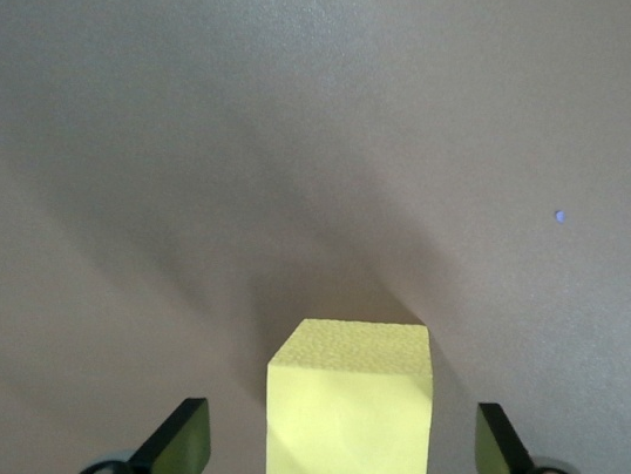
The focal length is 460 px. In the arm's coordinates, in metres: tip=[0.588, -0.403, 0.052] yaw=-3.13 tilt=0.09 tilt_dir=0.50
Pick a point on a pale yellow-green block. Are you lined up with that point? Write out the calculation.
Pale yellow-green block: at (348, 383)
Going straight down, the gripper lands at: (343, 425)
Error right in the image ≈ 0.002 m
Error up in the image ≈ 0.017 m
Image right, in the arm's axes = (cos(yaw), sin(yaw)) = (cos(-3.13), sin(-3.13)) = (-1.000, -0.012)
Image up, in the arm's axes = (-sin(yaw), cos(yaw)) = (0.012, -1.000)
Move = error right × image right + error up × image up = 0.002 × (-1.000, -0.012) + 0.017 × (0.012, -1.000) = (-0.002, -0.017) m
Goal = tip + move = (0.588, -0.403) + (-0.002, -0.017) = (0.586, -0.420) m
Distance to move = √((-0.002)² + (-0.017)²) = 0.017 m
Lined up (within 0.02 m)? 0.017 < 0.02, so yes
